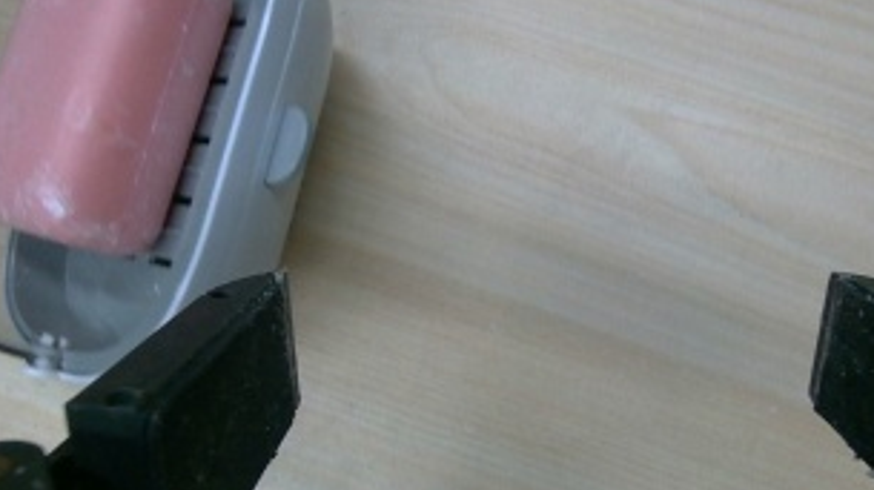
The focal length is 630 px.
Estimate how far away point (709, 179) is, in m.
0.197
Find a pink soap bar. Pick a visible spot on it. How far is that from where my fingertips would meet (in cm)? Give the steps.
Where the fingertips would meet: at (549, 299), depth ≈ 11.2 cm
Pink soap bar: at (93, 101), depth ≈ 14.3 cm
Ahead = object depth - fingertip depth = 14.3 - 11.2 = 3.1 cm
Right of the fingertips ≈ -10.3 cm
Down from the fingertips ≈ -4.4 cm
Distance = √(ahead² + right² + down²) = √(3.1² + (-10.3)² + (-4.4)²) = 11.6 cm
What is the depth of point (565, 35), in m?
0.204
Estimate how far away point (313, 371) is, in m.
0.195
